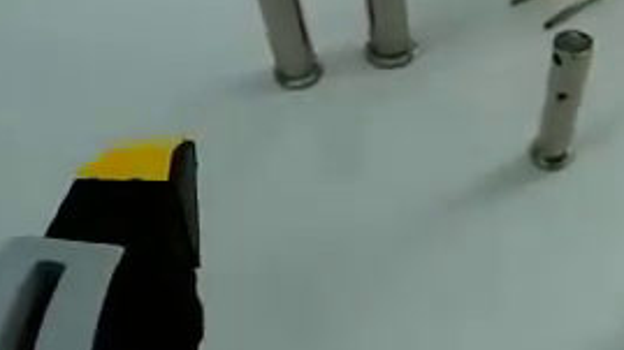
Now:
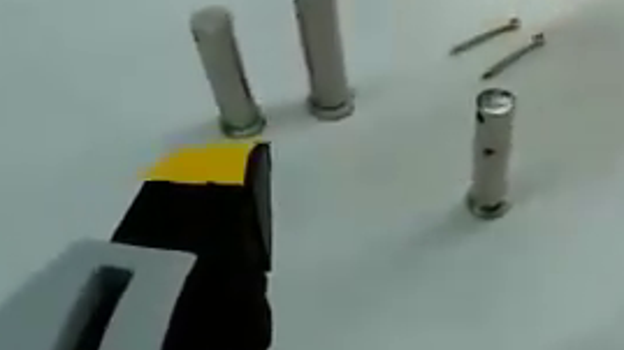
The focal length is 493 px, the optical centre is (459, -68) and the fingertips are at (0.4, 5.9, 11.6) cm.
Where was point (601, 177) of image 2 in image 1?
out of view
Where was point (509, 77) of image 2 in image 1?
[575, 24]
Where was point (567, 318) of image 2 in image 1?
out of view
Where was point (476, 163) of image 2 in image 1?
[546, 109]
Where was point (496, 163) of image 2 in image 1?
[567, 109]
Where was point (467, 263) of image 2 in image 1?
[529, 215]
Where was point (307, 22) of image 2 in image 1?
out of view
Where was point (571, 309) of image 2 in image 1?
out of view
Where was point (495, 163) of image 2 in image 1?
[566, 109]
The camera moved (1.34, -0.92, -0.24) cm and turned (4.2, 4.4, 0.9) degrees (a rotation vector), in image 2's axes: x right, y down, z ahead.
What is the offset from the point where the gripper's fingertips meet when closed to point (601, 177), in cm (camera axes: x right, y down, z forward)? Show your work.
In image 1: out of view, so can't triangulate
Estimated depth ≈ 19.4 cm
Right of the camera ≈ 6.3 cm
Down from the camera ≈ 10.9 cm
From the fingertips = (right, down, depth) − fingertips = (6.3, 10.9, 19.4) − (0.4, 5.9, 11.6) = (5.9, 5.0, 7.8) cm
Between the fingers? no
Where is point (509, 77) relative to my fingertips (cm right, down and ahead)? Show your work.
In image 1: (575, 24)
Lens distortion: too large to triangulate
Estimated depth ≈ 26.0 cm
Right of the camera ≈ 2.7 cm
Down from the camera ≈ 7.9 cm
From the fingertips = (right, down, depth) − fingertips = (2.7, 7.9, 26.0) − (0.4, 5.9, 11.6) = (2.3, 2.0, 14.4) cm
Between the fingers? no
